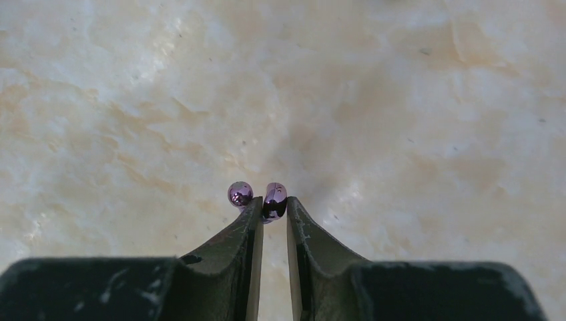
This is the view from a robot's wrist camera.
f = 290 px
### Which is farther out, the point at x=321, y=33 or the point at x=67, y=174?
the point at x=67, y=174

### I want to know how far the point at x=193, y=172 is from the camera. [millimeters]
roughly 206 millimeters

### Quick one: depth of the point at x=101, y=61, in millimeters?
roughly 195 millimeters

### camera to the point at x=467, y=77 distance pls
[millimeters]
roughly 181 millimeters

### How far do you reckon the point at x=67, y=174 is from the point at x=411, y=120, in millimeters?
roughly 249 millimeters

### Can you tell how far the point at x=388, y=202 is from the camera, in millimeters?
roughly 200 millimeters

